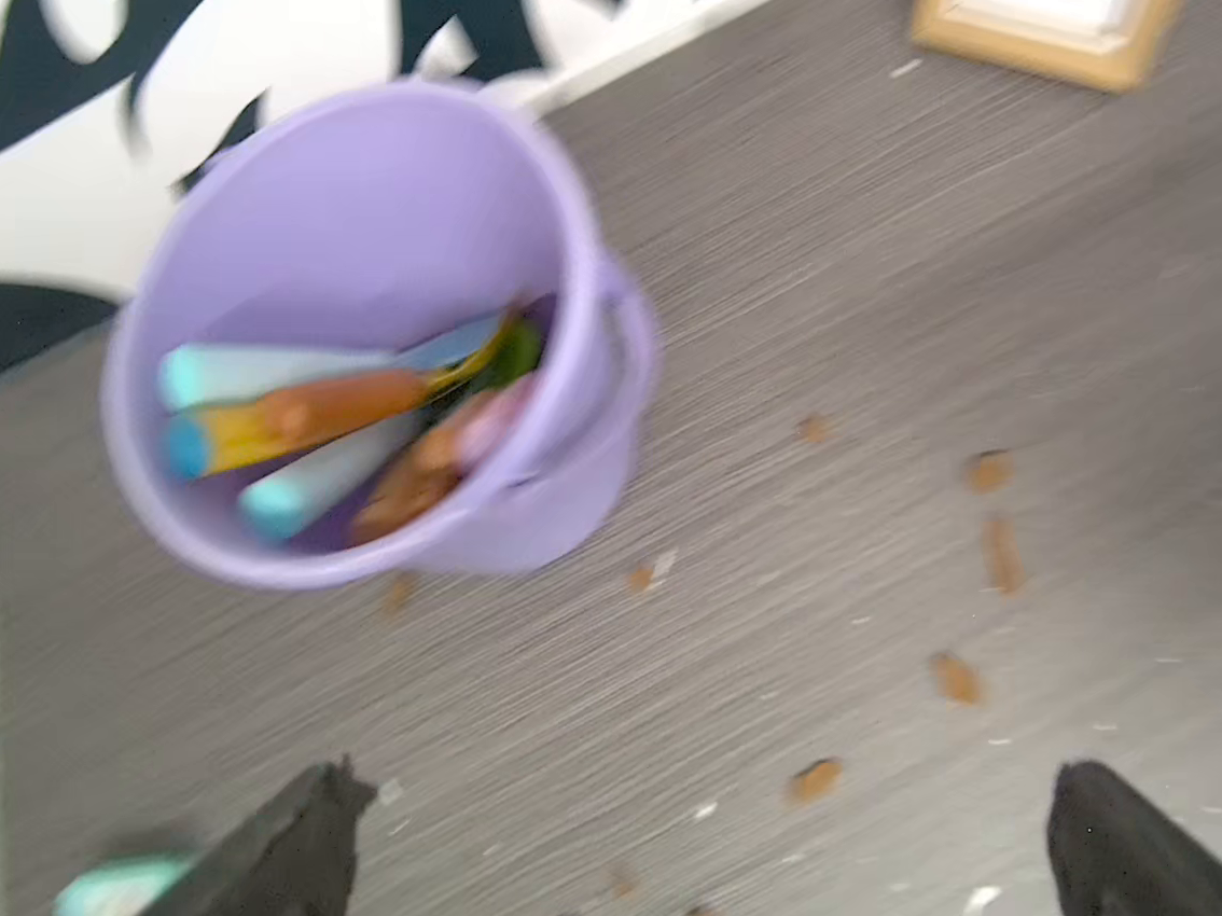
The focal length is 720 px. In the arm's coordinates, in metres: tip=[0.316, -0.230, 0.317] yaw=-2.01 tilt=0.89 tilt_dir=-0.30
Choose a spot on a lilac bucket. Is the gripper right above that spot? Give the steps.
Lilac bucket: pixel (352, 229)
Going straight down, the gripper lands at: (790, 755)
Gap right in the picture ≈ -0.204 m
Gap up in the picture ≈ 0.231 m
Picture right, in the arm's axes = (cos(yaw), sin(yaw)) = (cos(-2.01), sin(-2.01)) = (-0.425, -0.905)
Picture up, in the arm's axes = (-sin(yaw), cos(yaw)) = (0.905, -0.425)
Move = gap right × picture right + gap up × picture up = -0.204 × (-0.425, -0.905) + 0.231 × (0.905, -0.425) = (0.296, 0.086) m
Target = tip + move = (0.316, -0.230) + (0.296, 0.086) = (0.612, -0.144) m
Distance to move = √(0.296² + 0.086²) = 0.308 m
Lined up (within 0.02 m)? 0.308 ≥ 0.02, so no
